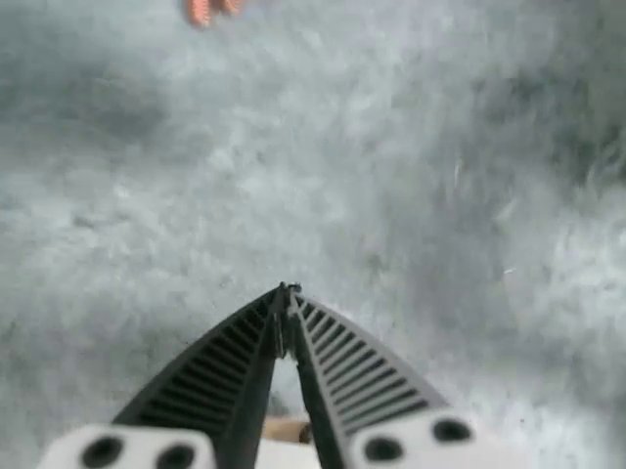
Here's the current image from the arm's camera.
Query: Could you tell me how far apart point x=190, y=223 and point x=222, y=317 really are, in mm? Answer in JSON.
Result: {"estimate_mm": 48}
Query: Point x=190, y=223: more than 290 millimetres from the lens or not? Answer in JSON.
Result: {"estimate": false}
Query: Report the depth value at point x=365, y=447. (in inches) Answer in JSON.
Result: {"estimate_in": 2.8}
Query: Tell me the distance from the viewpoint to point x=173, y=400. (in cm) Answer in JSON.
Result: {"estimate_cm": 8.7}
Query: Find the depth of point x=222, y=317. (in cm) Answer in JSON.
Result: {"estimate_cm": 21.2}
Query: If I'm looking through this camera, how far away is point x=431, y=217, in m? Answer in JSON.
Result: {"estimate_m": 0.204}
